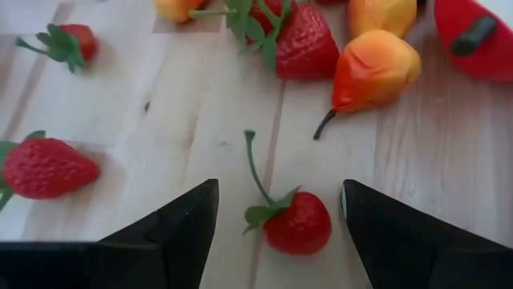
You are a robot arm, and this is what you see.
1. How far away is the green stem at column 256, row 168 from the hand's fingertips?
1.9 centimetres.
